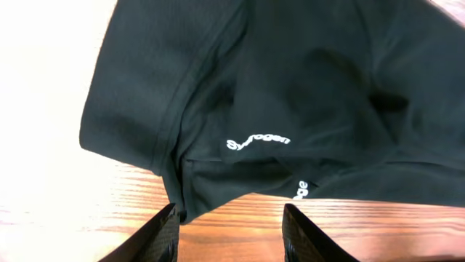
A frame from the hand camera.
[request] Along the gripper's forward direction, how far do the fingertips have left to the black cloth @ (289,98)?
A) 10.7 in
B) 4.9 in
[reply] B
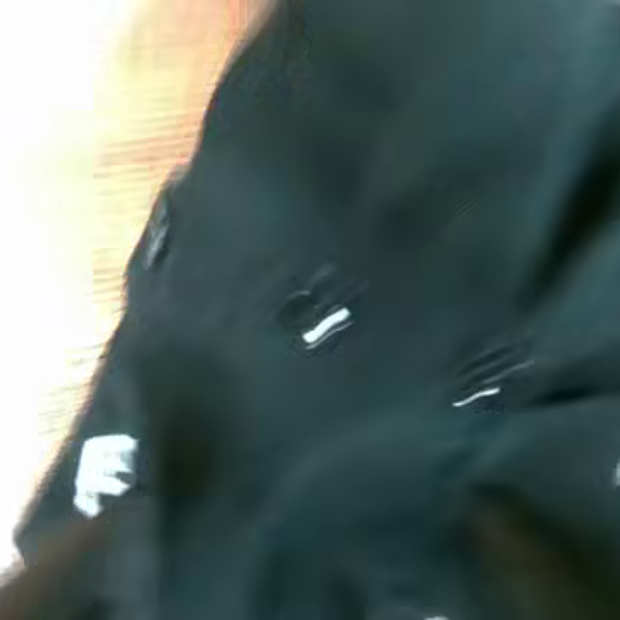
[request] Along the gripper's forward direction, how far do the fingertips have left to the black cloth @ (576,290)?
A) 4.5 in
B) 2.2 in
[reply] A
